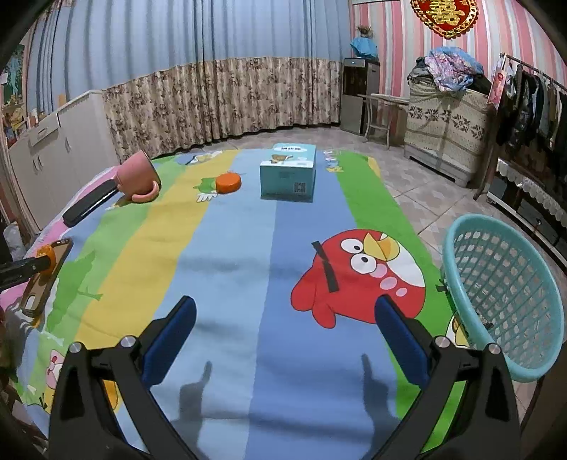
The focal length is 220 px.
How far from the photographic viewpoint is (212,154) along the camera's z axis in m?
0.444

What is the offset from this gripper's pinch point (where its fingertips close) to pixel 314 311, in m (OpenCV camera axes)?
(0.022, 0.026, 0.033)

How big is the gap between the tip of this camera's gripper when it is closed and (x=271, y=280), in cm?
6.0

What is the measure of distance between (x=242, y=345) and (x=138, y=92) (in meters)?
2.373

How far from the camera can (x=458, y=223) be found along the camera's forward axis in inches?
8.28

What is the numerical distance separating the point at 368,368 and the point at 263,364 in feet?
0.235

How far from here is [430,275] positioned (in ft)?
0.595

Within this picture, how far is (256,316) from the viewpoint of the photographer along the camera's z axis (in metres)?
0.160

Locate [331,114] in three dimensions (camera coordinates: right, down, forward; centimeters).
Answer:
(64.1, -159.1, 260.6)

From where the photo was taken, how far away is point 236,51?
5.469ft

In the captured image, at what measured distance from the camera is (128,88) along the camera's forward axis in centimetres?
134.6

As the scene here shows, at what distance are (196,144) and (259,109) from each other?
837mm

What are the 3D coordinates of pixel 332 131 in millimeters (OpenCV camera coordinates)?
(602, -1252, 2473)

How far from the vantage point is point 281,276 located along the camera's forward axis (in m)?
0.191

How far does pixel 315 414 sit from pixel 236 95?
8.355ft

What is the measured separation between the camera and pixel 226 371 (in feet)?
0.401

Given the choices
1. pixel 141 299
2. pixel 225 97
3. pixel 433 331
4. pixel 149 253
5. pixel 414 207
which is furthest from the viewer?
pixel 225 97

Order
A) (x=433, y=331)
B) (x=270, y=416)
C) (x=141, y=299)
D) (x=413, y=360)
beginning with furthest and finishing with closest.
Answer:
(x=141, y=299) → (x=433, y=331) → (x=270, y=416) → (x=413, y=360)

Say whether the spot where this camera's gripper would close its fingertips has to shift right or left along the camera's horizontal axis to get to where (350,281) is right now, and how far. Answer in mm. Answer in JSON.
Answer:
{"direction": "right", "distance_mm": 58}

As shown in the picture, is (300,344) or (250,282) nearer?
(300,344)

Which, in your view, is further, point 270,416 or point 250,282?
point 250,282

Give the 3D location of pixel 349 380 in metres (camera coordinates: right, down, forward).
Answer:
(0.043, 0.097, 0.114)

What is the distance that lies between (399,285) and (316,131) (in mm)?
2634

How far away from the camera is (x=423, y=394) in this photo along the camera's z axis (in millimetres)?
39

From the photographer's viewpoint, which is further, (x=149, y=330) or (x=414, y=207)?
(x=414, y=207)

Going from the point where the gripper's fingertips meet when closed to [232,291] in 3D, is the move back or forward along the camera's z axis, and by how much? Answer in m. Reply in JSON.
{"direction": "forward", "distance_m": 0.050}

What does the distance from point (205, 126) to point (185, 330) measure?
7.895 feet
